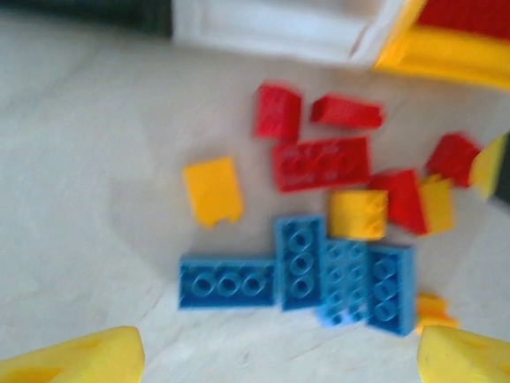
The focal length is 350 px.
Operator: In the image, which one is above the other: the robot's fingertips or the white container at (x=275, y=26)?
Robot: In the image, the white container at (x=275, y=26) is above the robot's fingertips.
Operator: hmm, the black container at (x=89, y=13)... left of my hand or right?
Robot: From what I can see, left.
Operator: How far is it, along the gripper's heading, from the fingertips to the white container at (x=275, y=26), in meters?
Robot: The white container at (x=275, y=26): 0.15 meters.
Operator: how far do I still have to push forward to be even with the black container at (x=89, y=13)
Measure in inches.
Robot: About 5 inches along the axis.
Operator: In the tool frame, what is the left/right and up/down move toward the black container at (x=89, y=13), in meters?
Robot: Move the gripper 0.10 meters left and 0.09 meters up.
